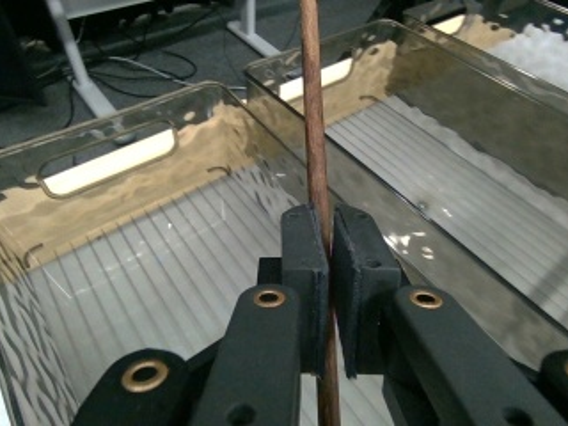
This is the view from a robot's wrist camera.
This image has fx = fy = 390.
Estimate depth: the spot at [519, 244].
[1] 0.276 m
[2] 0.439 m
1

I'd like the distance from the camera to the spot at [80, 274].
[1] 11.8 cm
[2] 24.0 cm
2

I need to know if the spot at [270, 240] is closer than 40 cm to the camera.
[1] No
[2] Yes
2

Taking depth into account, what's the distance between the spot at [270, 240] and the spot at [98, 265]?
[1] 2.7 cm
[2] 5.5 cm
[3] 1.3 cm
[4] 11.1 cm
4

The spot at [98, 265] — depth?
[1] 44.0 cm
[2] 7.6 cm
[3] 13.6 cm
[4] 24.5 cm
4

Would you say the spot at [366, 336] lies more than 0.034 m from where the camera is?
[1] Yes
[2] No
1

